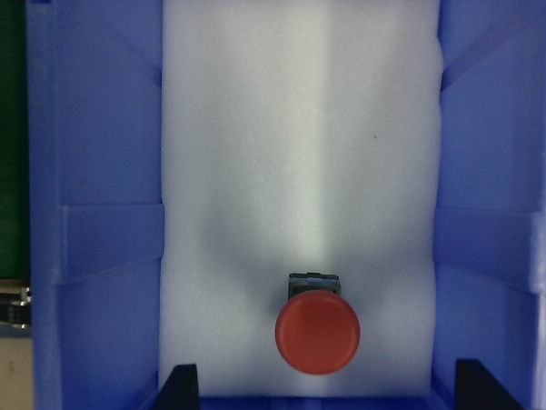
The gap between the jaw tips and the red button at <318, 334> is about 3 centimeters.
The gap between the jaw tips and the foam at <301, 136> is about 15 centimeters.
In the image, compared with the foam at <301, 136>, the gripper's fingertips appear lower.
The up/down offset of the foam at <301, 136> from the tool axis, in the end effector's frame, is 10 centimeters up.
